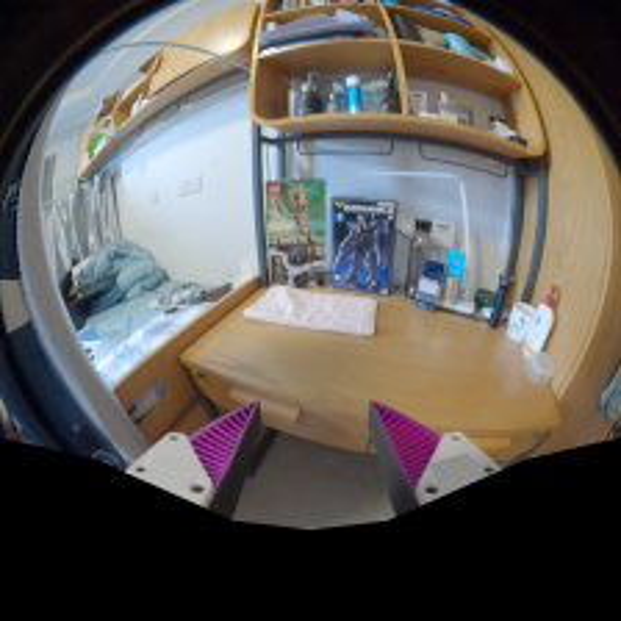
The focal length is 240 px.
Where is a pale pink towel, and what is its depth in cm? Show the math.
Pixel: (311, 311)
Edge pixels: (254, 302), (375, 318)
Size in the image = sqrt((375 - 254)^2 + (318 - 302)^2) = 122 px
True size: about 35.4 cm
Depth = focal length * true size / size in the image = 240 * 35.4 / 122 = 69.6 cm
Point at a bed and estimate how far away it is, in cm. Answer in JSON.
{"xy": [126, 306], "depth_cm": 109.3}
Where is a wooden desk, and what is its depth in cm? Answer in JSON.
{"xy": [389, 367], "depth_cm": 48.1}
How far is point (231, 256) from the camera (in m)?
1.13
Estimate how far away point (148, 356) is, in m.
0.44
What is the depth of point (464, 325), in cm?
59.9
